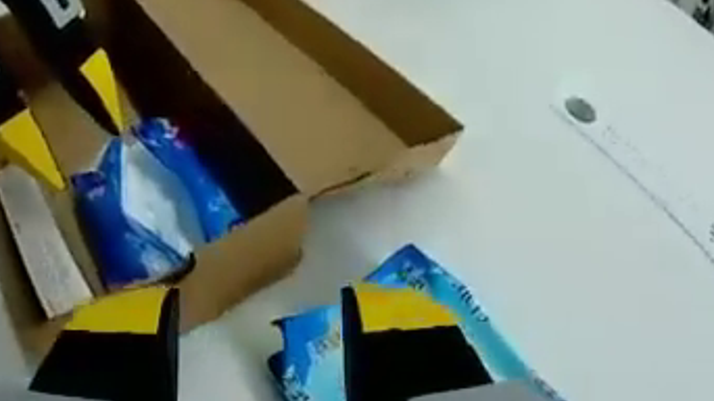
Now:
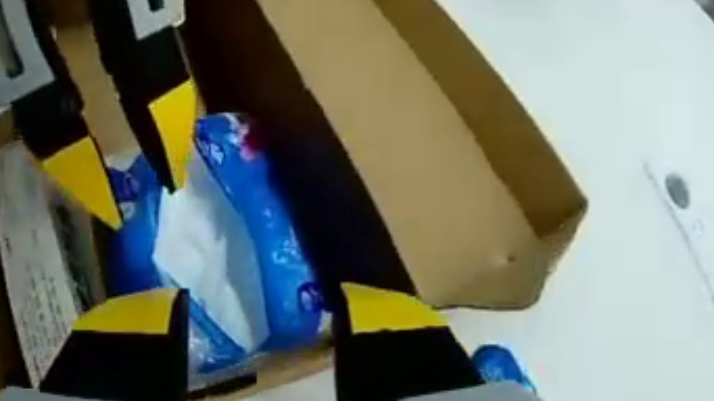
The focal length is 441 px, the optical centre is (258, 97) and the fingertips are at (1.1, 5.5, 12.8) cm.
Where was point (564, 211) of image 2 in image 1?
[440, 134]
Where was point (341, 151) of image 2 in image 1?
[243, 128]
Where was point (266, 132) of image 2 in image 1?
[190, 129]
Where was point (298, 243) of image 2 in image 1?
[225, 196]
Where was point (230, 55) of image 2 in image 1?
[158, 84]
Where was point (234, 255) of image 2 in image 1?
[180, 210]
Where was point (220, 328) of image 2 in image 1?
[176, 253]
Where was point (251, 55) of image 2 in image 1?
[173, 81]
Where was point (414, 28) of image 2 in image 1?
[302, 35]
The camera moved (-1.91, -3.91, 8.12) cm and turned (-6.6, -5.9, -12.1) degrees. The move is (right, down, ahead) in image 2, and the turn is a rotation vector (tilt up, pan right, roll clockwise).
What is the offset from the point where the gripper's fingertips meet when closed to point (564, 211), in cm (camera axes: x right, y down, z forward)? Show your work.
In image 1: (440, 134)
Lens distortion: too large to triangulate
Depth ≈ 21.0 cm
Right of the camera ≈ 18.2 cm
Down from the camera ≈ 6.9 cm
Offset = (right, down, depth) - fingertips = (18.2, 6.9, 21.0) - (1.1, 5.5, 12.8) = (17.1, 1.4, 8.2) cm
Would the fingertips close on that exact spot? no
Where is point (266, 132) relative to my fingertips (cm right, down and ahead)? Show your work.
In image 1: (190, 129)
Lens distortion: small
Corrected for the turn = (190, 129) rotated by (6.6, 5.9, 12.1) degrees = (236, 68)
Shift in y = 68 - 132 = -64 px
Pixels from centre = 68 - 97 = -29 px
Depth = (focal length · move down - pixels from centre · move ahead) / shift = (441 · (-3.91) - (-29) · 8.12) / (-64) = (-1724.31 - (-235.48)) / (-64) = -1488.83 / (-64) = 23.3 cm
Right of the camera = (x - centre x) · depth / focal length = (266 - 258) · 23.3 / 441 = 0.4 cm
Down from the camera = (y - centre y) · depth / focal length = (132 - 97) · 23.3 / 441 = 1.8 cm
Offset = (right, down, depth) - fingertips = (0.4, 1.8, 23.3) - (1.1, 5.5, 12.8) = (-0.7, -3.7, 10.5) cm
Would the fingertips close on that exact spot? no
